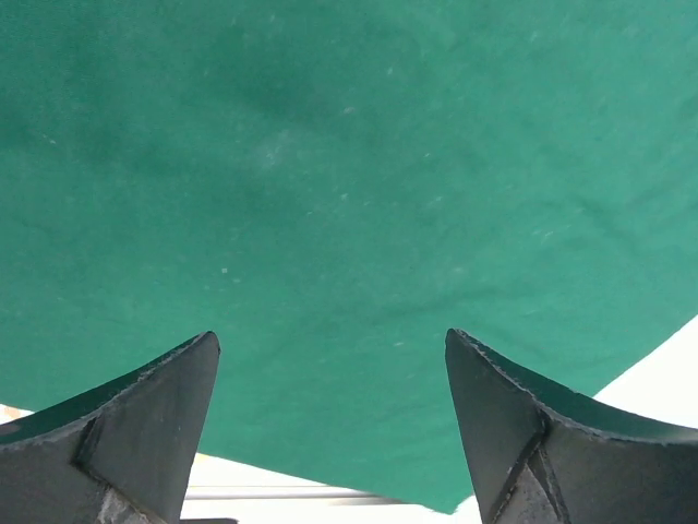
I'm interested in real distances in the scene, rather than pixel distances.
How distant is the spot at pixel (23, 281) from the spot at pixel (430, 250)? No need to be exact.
I get 22 cm.

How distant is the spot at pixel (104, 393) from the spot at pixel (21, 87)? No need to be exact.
I get 15 cm.

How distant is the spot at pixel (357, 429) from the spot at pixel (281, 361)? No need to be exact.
I get 10 cm.

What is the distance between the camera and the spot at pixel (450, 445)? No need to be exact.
Around 39 cm.

